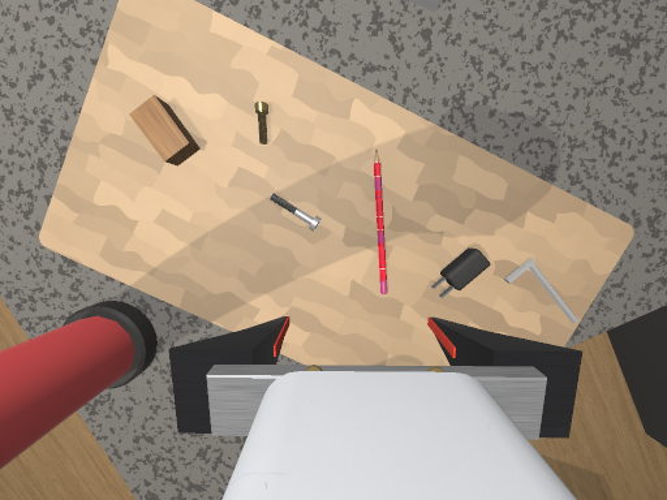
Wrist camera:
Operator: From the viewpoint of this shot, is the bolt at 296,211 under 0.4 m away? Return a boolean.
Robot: True
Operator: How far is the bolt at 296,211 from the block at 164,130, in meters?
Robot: 0.138
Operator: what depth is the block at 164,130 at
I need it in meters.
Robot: 0.234
